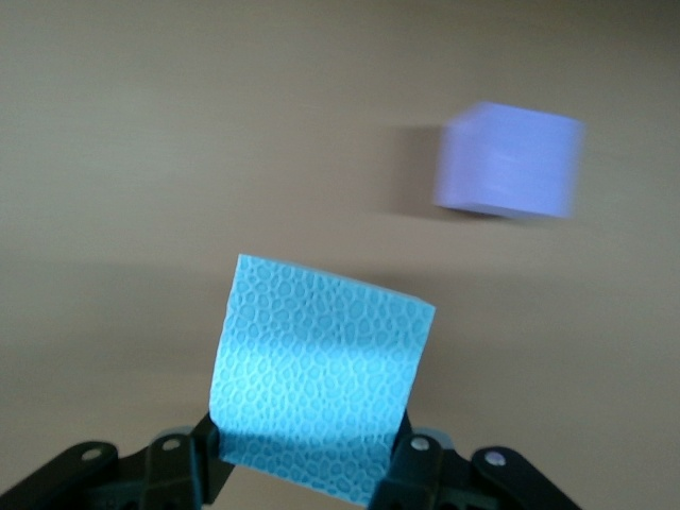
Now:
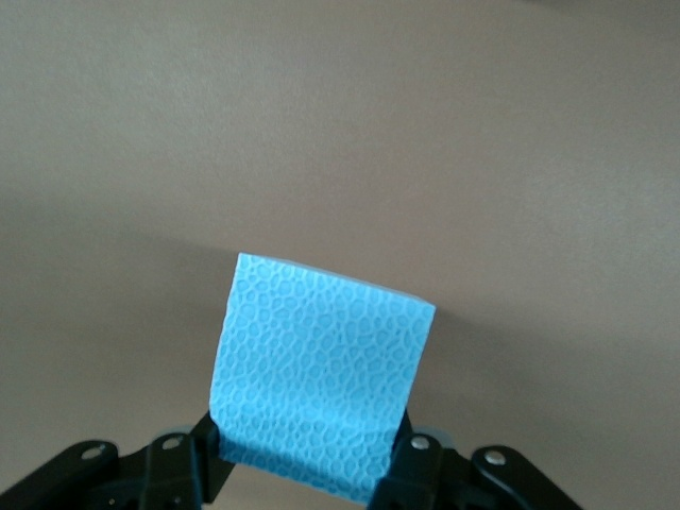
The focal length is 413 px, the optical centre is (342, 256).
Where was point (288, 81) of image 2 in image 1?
hidden
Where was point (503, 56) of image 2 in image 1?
[523, 260]
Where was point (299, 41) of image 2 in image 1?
[402, 279]
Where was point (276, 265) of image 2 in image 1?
moved
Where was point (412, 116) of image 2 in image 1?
[478, 308]
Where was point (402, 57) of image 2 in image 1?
[465, 275]
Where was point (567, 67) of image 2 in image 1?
[560, 258]
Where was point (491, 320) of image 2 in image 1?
[545, 414]
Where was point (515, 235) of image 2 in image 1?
[549, 361]
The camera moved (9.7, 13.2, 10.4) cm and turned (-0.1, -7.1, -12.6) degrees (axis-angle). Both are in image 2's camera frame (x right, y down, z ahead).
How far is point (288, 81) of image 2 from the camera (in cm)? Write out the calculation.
Match in image 1: hidden, so can't triangulate
Estimated depth ≈ 19.6 cm
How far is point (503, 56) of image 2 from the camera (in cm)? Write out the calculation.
Match in image 1: (523, 260)
Lens distortion: small
Without the rotation = (523, 260) rotated by (0.1, 7.1, 12.6) degrees = (582, 307)
Parallax in y = 307 - 56 = 251 px
Pixels from centre = 307 - 256 = 51 px
Depth = (focal length × move down - pixels from centre × move ahead) / parallax = (413 × 13.2 - 51 × 10.4) / 251 = (5451.6 - 530.4) / 251 = 4921.2 / 251 = 19.6 cm
